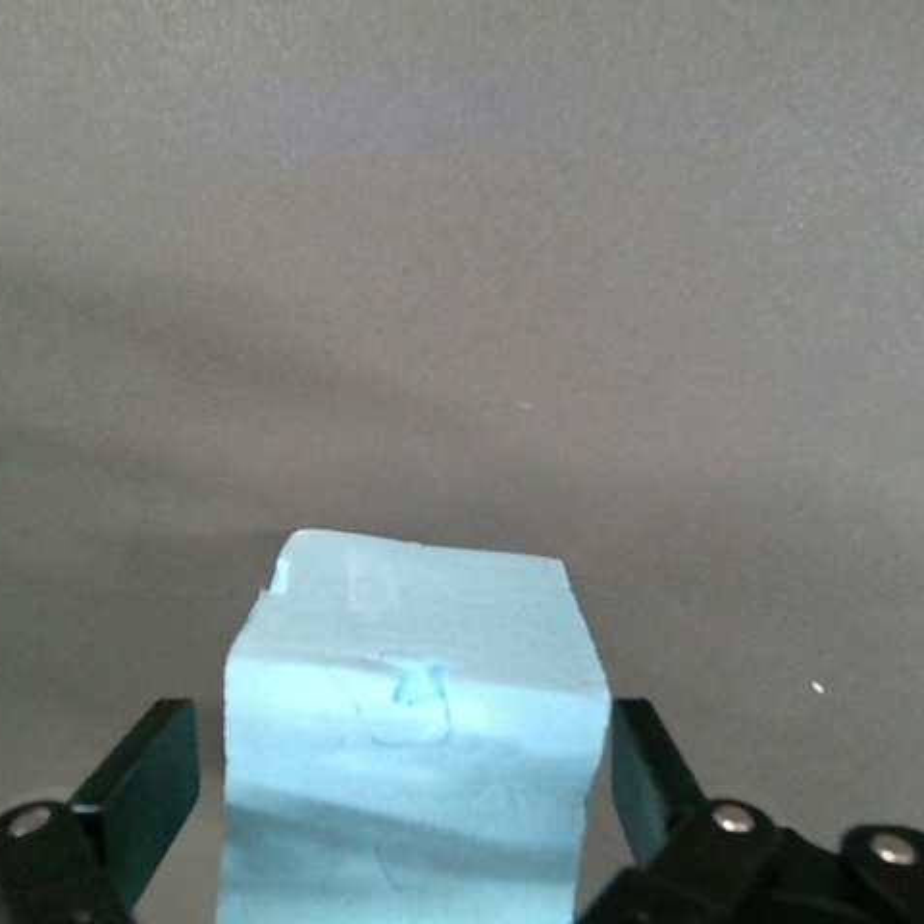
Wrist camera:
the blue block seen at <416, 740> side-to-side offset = right: 0.7 centimeters
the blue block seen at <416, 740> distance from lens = 11.9 centimeters
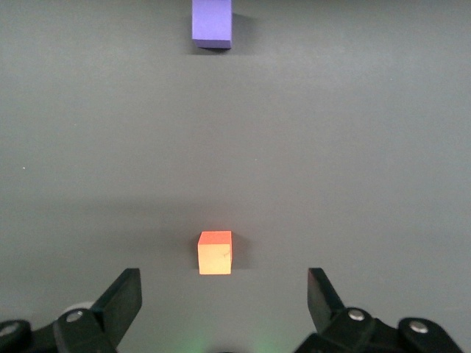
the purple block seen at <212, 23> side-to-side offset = left: 2.6 centimeters
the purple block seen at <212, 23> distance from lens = 44.7 centimeters
